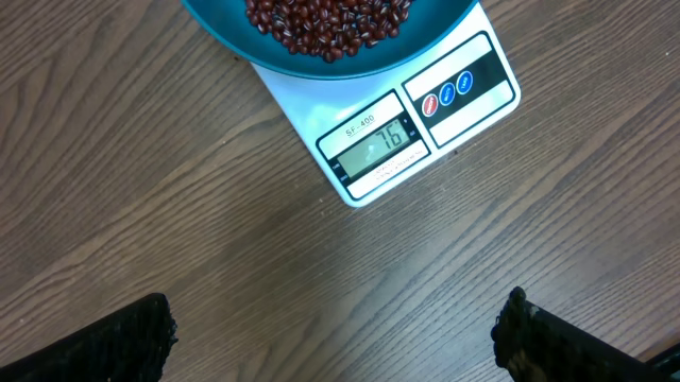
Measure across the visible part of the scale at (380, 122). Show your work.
Real size ≈ 15.3 cm
Edges: (303, 139), (489, 20)
Size in the image = √((489 − 303)² + (139 − 20)²) = 221 px
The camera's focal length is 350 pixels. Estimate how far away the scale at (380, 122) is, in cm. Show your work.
Distance from the camera = focal length × real size / size in the image = 350 × 15.3 / 221 = 24.2 cm
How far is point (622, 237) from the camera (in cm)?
28.7
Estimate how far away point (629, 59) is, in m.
0.263
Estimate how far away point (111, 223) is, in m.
0.278
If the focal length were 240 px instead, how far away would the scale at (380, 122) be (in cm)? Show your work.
Distance from the camera = focal length × real size / size in the image = 240 × 15.3 / 221 = 16.6 cm
